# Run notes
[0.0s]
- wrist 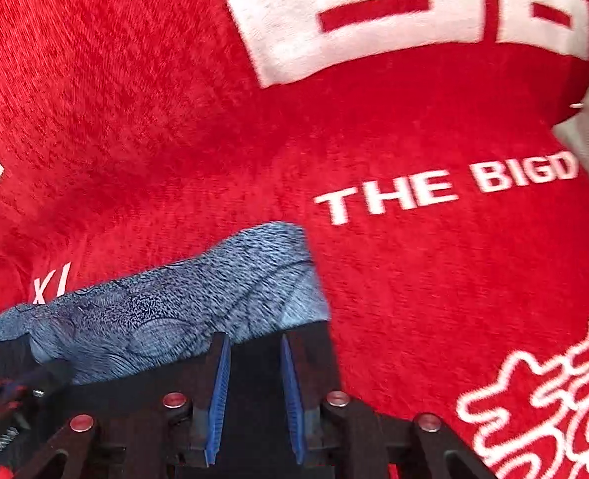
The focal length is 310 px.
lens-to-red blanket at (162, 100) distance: 0.165 meters
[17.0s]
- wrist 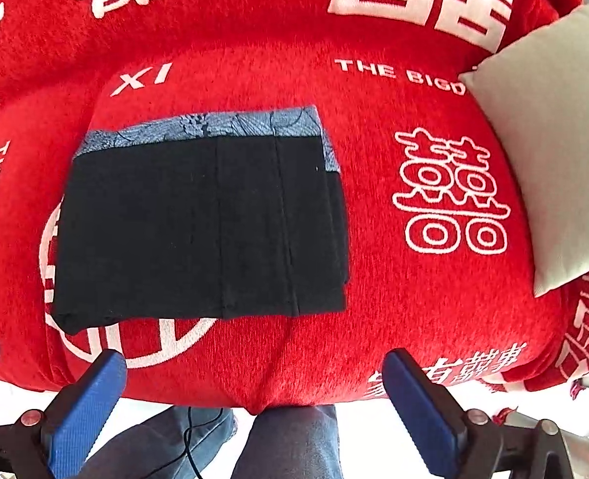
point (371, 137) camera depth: 0.358 meters
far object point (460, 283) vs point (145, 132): Point (460, 283)
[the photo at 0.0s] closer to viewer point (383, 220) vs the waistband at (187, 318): The waistband at (187, 318)
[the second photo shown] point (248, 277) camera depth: 0.237 meters
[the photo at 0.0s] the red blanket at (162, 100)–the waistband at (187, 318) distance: 0.135 meters
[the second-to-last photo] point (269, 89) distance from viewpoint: 0.178 meters
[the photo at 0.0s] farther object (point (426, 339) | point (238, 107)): Point (238, 107)
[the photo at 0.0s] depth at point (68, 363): 0.161 meters
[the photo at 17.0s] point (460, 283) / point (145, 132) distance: 0.380 meters
